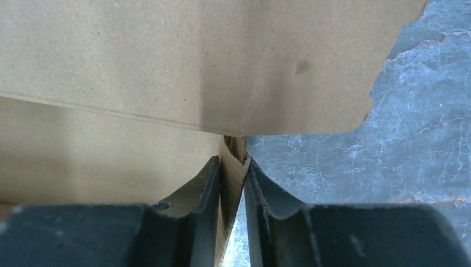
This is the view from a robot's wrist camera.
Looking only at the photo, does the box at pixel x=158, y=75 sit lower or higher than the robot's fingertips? higher
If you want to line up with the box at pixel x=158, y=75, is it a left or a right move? left
